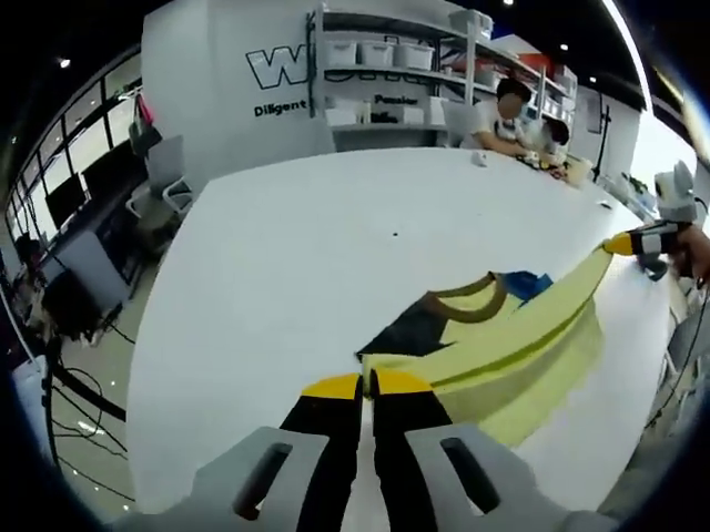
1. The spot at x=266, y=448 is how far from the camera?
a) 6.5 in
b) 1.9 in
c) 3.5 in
b
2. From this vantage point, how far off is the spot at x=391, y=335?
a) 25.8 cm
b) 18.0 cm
a
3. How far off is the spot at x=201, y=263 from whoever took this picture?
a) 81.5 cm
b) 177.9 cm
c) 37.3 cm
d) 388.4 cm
c
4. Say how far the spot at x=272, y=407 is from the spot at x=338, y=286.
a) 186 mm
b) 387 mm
a
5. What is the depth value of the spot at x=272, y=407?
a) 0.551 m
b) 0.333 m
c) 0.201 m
c
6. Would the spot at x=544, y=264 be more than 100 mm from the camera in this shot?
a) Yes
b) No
a
